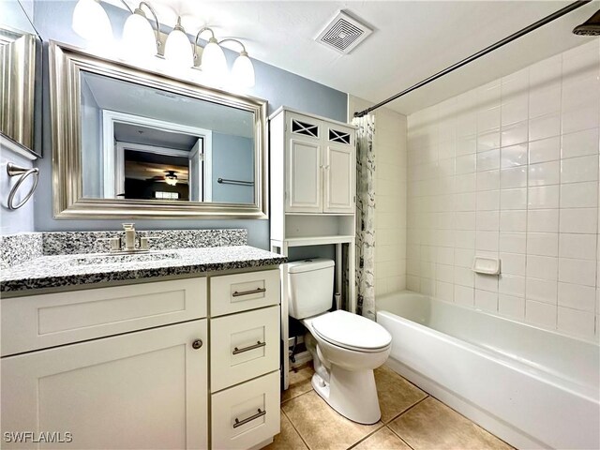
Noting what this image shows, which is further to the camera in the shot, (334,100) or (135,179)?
(334,100)

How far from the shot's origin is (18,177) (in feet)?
2.96

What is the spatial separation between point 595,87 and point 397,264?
168cm

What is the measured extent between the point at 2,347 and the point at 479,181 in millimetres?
2569

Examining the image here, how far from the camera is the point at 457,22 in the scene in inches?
48.4

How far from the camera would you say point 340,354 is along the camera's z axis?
3.94 feet

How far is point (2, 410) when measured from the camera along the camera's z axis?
62 cm

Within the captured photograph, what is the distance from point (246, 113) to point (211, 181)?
51cm

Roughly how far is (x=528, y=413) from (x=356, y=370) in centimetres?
75

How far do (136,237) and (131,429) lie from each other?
0.77 metres

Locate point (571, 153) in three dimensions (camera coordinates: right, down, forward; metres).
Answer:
(1.63, -0.43, 1.40)

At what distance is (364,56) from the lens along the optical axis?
4.89 ft

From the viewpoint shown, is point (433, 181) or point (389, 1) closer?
point (389, 1)

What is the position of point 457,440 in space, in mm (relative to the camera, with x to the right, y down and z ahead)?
(756, 1036, 1120)

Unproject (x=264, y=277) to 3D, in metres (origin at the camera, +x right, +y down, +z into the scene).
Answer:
(-0.15, 0.22, 1.00)

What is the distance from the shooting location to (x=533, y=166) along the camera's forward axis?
1542 mm

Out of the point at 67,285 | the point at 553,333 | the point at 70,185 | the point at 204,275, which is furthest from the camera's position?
the point at 553,333

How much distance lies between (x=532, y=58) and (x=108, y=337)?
2.62 metres

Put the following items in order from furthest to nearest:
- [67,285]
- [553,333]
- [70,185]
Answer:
[553,333], [70,185], [67,285]

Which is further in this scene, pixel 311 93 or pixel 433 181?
pixel 433 181

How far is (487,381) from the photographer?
3.84 feet

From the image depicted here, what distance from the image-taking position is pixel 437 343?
138 cm

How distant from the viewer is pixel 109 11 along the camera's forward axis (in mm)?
1144
